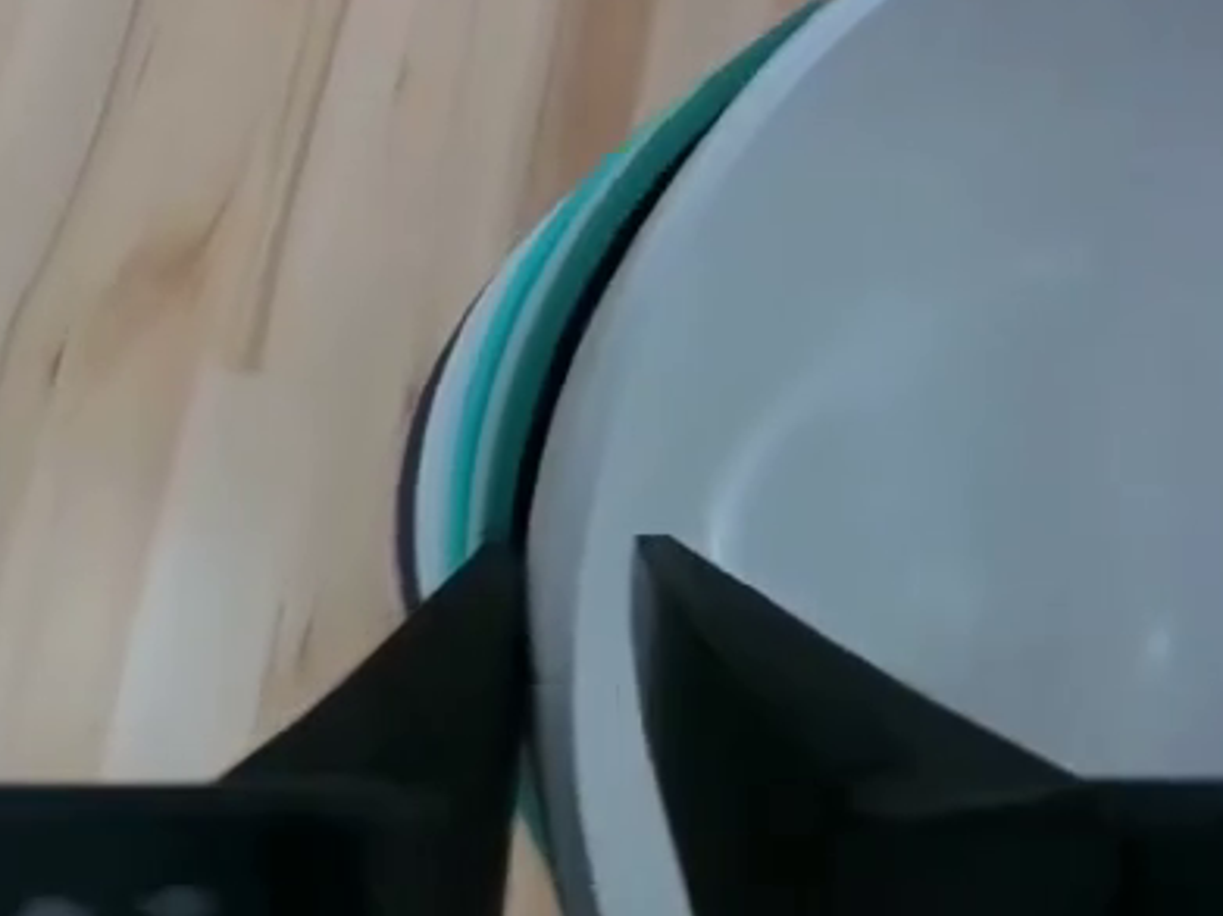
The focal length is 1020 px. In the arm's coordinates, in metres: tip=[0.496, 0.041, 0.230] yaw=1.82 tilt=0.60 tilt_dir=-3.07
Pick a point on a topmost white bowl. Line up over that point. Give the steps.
Topmost white bowl: pixel (1033, 370)
Going straight down, the gripper lands at: (433, 634)
Error right in the picture ≈ 0.073 m
Error up in the picture ≈ 0.032 m
Picture right, in the arm's axes = (cos(yaw), sin(yaw)) = (cos(1.82), sin(1.82)) = (-0.247, 0.969)
Picture up, in the arm's axes = (-sin(yaw), cos(yaw)) = (-0.969, -0.247)
Move = error right × picture right + error up × picture up = 0.073 × (-0.247, 0.969) + 0.032 × (-0.969, -0.247) = (-0.049, 0.063) m
Target = tip + move = (0.496, 0.041) + (-0.049, 0.063) = (0.447, 0.104) m
Distance to move = √((-0.049)² + 0.063²) = 0.080 m
Already lined up (within 0.02 m)? 0.080 ≥ 0.02, so no
